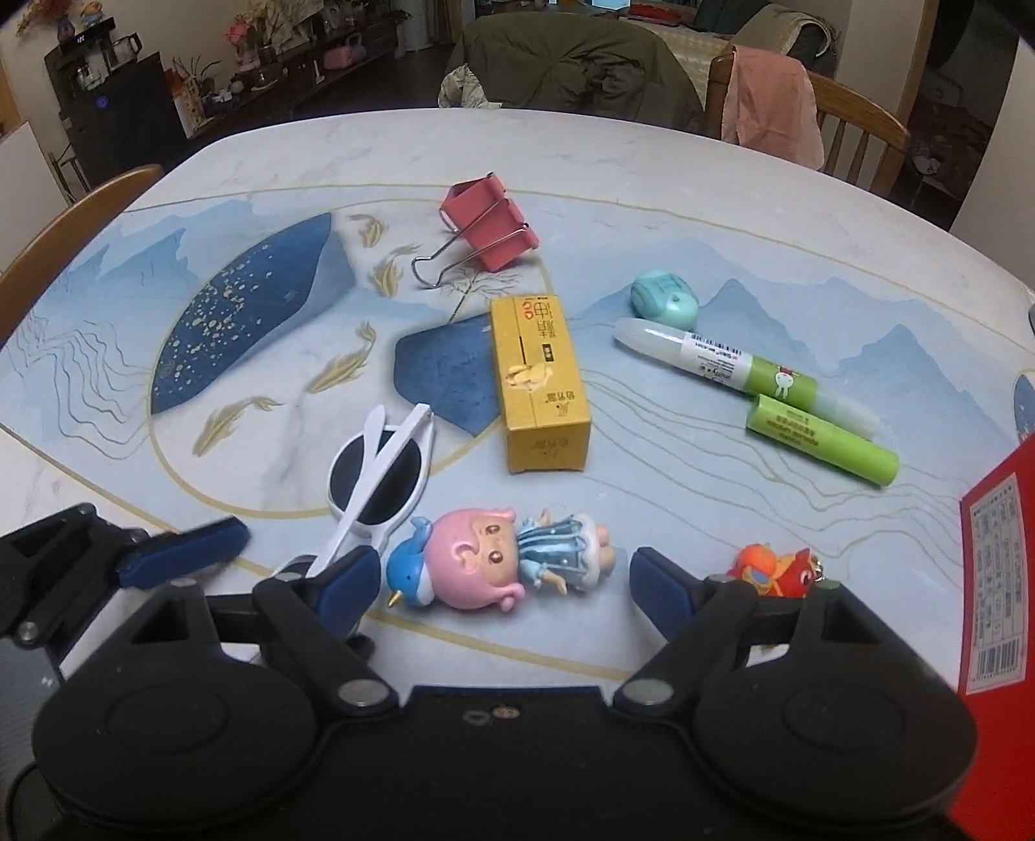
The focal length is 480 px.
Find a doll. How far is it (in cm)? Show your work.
Position in the image: (472, 559)
Edges: (390, 555), (614, 564)
Apparent size = sqrt((614 - 390)^2 + (564 - 555)^2) = 224 px
Physical size ≈ 7.5 cm
Distance from the camera = focal length * physical size / apparent size = 480 * 7.5 / 224 = 16.1 cm
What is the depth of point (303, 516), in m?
0.189
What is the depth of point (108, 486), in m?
0.198
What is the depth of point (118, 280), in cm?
30.9
